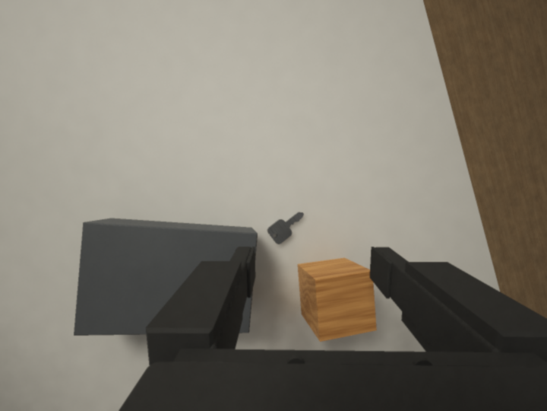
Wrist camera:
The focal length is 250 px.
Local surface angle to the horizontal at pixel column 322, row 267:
90°
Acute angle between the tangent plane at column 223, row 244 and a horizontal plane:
0°
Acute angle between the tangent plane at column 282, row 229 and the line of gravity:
90°
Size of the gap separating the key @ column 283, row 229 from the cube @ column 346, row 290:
3 cm
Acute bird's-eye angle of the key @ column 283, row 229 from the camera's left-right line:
37°
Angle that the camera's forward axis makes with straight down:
11°
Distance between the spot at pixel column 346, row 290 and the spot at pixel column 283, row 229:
7 cm
